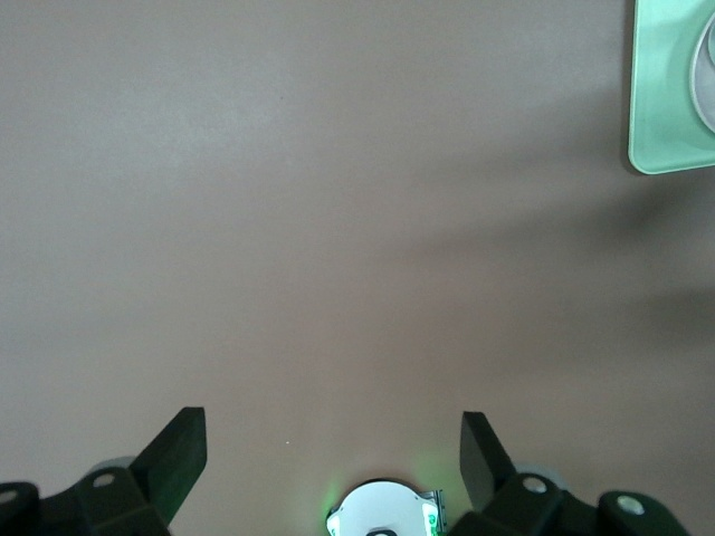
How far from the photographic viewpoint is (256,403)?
664mm

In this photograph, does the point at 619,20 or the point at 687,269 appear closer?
the point at 619,20

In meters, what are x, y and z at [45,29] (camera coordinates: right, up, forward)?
(-0.373, 0.288, 0.509)

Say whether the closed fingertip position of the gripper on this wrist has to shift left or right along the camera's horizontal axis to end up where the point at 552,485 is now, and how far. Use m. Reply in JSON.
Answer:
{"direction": "right", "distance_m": 0.057}

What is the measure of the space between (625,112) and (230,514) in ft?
2.787

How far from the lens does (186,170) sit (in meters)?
0.560

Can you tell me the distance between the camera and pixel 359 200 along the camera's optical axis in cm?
57.7

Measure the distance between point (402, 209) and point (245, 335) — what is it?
0.290m

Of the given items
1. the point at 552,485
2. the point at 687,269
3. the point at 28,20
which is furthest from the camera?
the point at 687,269

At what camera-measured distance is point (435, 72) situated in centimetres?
53.3

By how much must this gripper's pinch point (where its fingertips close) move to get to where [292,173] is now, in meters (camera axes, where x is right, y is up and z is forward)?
(-0.079, 0.192, 0.400)

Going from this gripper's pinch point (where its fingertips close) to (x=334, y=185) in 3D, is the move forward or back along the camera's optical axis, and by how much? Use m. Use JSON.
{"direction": "forward", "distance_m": 0.406}

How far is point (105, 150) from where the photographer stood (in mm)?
550

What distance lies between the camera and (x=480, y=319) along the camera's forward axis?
0.631 m

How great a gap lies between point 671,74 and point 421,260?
38.9 cm

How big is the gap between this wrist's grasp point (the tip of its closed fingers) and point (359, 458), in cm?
58.4

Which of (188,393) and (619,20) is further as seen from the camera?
(188,393)

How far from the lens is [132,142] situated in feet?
1.799

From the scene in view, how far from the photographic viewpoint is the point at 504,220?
0.589 metres

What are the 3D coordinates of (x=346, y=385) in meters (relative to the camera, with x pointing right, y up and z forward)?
(-0.021, -0.172, 0.658)

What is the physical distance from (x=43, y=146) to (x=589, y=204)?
28.35 inches

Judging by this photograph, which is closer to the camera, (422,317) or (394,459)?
(422,317)

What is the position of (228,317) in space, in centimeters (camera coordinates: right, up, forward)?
(-19.0, -6.4, 62.1)

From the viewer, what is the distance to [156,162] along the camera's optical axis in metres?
0.556

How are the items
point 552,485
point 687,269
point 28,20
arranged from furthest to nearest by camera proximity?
point 687,269, point 28,20, point 552,485

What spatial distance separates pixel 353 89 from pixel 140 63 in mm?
261

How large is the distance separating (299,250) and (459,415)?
1.177ft
